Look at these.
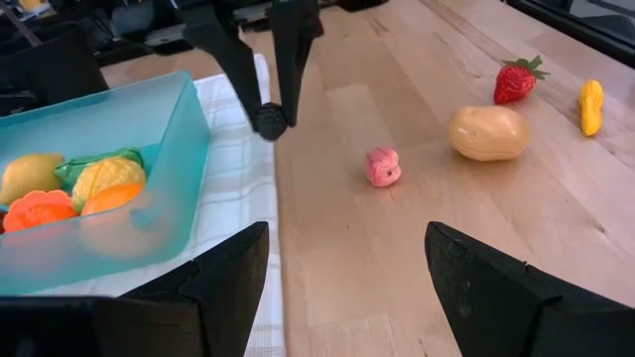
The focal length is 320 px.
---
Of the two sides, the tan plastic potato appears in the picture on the right.
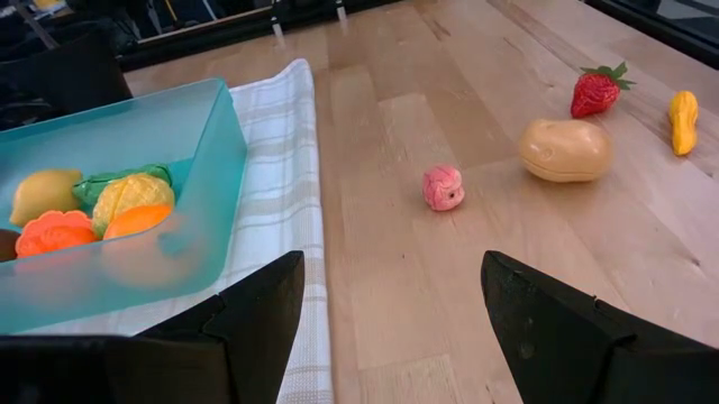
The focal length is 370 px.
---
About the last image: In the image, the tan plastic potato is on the right.
